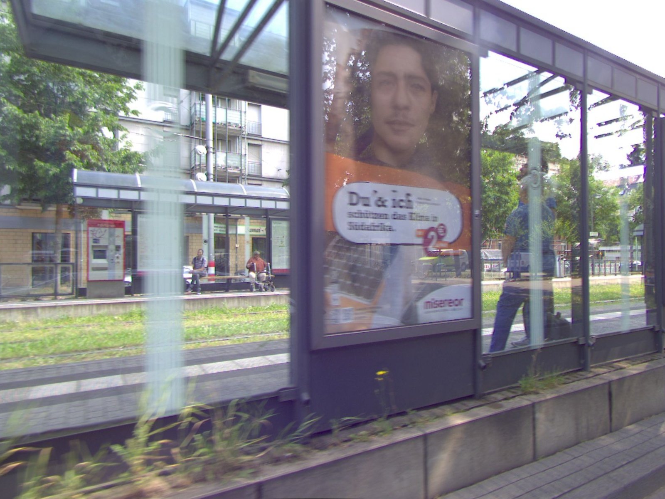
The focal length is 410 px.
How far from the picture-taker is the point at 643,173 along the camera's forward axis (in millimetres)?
4313

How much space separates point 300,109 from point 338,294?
38.4 inches

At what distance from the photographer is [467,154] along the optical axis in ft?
9.18

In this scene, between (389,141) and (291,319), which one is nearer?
(389,141)

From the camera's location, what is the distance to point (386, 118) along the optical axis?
2.44 meters

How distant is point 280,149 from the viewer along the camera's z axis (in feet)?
7.29

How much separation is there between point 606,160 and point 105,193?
34.5ft

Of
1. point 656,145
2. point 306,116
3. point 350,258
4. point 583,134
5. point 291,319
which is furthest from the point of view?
point 291,319

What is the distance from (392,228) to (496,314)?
5.54 feet

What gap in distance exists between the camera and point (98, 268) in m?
10.5

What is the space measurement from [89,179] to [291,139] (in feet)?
30.3

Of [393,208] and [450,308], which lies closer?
[393,208]

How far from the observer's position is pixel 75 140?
16.5 meters

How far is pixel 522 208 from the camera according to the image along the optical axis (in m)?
3.57

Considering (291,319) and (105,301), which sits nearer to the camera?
(291,319)

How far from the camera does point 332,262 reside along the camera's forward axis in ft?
7.42

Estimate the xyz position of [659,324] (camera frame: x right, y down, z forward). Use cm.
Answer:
(342, 75, 439)

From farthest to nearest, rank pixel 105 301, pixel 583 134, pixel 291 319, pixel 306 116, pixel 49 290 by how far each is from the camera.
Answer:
pixel 49 290
pixel 105 301
pixel 291 319
pixel 583 134
pixel 306 116

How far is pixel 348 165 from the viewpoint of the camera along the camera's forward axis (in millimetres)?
2322

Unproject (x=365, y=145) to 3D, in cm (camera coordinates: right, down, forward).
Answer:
(19, -58, 238)

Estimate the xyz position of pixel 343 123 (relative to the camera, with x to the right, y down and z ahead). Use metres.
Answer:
(0.06, -0.67, 2.27)

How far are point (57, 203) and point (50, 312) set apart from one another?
529 inches

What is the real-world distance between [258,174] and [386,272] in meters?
27.6
